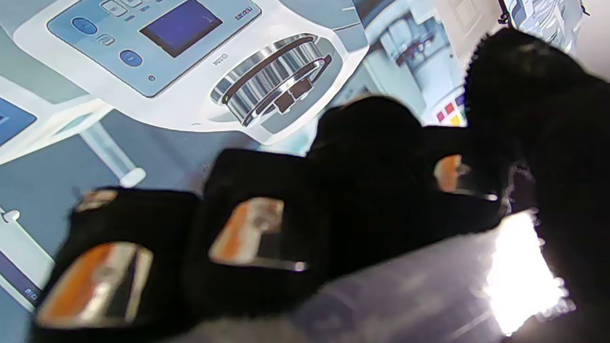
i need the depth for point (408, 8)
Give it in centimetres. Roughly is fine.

119 centimetres

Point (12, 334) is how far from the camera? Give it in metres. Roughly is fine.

0.49 metres

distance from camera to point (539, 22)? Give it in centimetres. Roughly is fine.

173 centimetres

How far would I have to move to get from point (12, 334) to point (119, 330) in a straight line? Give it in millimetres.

546 millimetres

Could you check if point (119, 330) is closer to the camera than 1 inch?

nope

